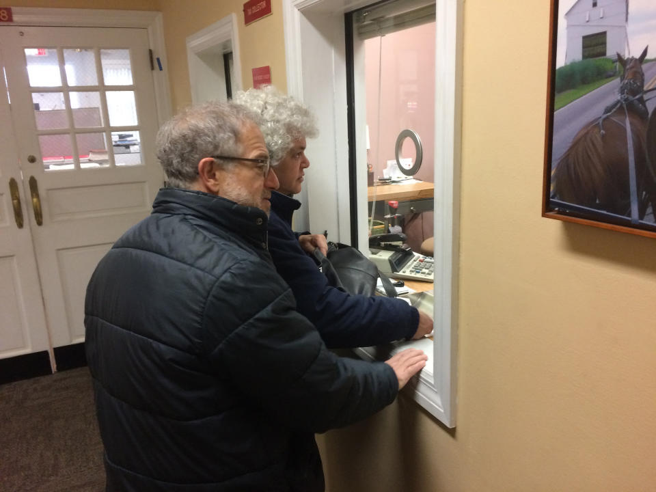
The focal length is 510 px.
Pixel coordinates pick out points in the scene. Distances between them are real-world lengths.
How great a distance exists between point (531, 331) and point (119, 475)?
33.8 inches

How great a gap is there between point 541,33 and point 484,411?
2.42 feet

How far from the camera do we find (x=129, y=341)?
923mm

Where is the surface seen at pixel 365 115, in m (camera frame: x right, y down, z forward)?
(0.14, -0.46, 1.80)

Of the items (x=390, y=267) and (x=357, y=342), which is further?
(x=390, y=267)

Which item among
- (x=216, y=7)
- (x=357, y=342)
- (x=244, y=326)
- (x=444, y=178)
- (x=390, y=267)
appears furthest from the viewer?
(x=216, y=7)

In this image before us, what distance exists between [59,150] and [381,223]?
206 centimetres

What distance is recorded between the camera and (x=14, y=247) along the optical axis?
9.48 ft

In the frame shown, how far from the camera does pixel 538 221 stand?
85cm

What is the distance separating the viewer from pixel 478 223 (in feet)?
3.24

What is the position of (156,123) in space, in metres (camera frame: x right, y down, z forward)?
(-1.06, -0.76, 3.14)

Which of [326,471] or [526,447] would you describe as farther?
[326,471]

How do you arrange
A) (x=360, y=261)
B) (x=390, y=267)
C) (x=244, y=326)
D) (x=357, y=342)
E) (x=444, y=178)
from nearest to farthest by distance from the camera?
(x=244, y=326), (x=444, y=178), (x=357, y=342), (x=360, y=261), (x=390, y=267)

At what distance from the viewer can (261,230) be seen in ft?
3.25

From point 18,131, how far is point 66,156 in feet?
0.88

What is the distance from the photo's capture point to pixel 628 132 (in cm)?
66

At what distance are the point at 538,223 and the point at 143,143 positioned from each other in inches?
110

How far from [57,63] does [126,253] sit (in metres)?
2.44

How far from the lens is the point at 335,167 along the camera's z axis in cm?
179

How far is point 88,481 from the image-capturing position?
2.19m

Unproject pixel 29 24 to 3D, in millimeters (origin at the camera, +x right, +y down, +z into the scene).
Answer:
(-1637, -1214, 2766)

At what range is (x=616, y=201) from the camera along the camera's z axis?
2.27ft
